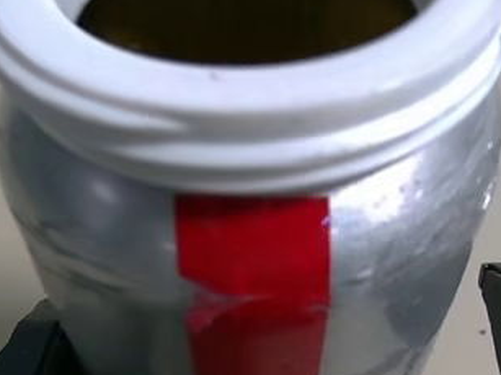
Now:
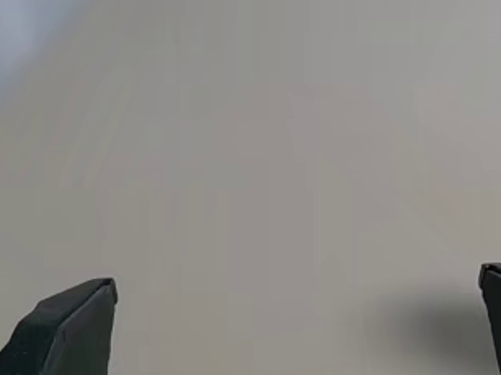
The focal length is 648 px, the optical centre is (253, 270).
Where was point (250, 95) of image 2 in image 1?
out of view
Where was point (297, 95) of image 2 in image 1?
out of view
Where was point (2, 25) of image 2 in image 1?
out of view
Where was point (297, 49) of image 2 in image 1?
out of view
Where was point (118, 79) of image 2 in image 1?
out of view
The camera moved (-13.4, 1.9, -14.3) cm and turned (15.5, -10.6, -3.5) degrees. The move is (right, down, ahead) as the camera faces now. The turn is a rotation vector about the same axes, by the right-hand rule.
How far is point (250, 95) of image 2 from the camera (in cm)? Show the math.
Match in image 1: out of view, so can't triangulate
Estimated depth ≈ 55.1 cm
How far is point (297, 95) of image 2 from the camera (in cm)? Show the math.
Match in image 1: out of view, so can't triangulate
Estimated depth ≈ 54.2 cm
